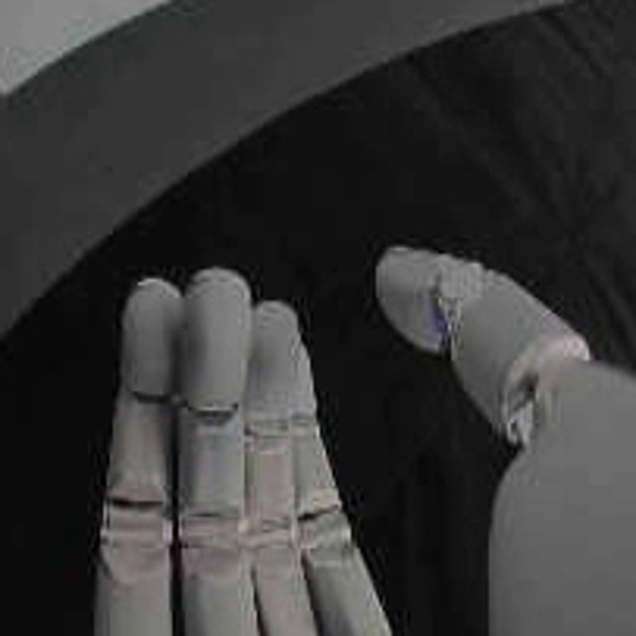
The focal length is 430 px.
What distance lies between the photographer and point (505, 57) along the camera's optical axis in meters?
1.011

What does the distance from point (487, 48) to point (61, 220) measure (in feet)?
3.566

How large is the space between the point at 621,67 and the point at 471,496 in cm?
160.9

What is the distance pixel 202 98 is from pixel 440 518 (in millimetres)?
525

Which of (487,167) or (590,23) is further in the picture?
(590,23)

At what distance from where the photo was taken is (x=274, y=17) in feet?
0.789

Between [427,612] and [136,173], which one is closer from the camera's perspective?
[136,173]

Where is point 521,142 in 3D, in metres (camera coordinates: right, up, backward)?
(0.465, 0.354, -0.913)

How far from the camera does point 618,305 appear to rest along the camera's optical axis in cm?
86.9

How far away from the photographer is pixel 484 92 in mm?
924

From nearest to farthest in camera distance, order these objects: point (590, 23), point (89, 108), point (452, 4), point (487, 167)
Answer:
point (89, 108) < point (452, 4) < point (487, 167) < point (590, 23)

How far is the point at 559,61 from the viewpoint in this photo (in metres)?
1.124

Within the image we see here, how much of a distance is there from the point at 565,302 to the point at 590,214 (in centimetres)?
28.7

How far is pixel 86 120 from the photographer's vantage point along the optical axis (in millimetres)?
194

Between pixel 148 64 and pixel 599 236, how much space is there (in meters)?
1.072

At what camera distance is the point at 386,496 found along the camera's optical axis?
0.556 metres

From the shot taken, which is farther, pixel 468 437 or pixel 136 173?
pixel 468 437

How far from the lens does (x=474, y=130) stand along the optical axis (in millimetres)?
867

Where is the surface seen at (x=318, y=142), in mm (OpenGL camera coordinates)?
(-5, 243, -724)

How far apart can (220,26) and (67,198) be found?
0.111 meters

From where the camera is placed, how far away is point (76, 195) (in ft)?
0.746

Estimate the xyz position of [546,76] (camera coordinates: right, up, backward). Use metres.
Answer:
(0.627, 0.595, -1.062)

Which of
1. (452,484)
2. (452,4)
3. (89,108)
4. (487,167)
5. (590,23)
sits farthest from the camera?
(590,23)
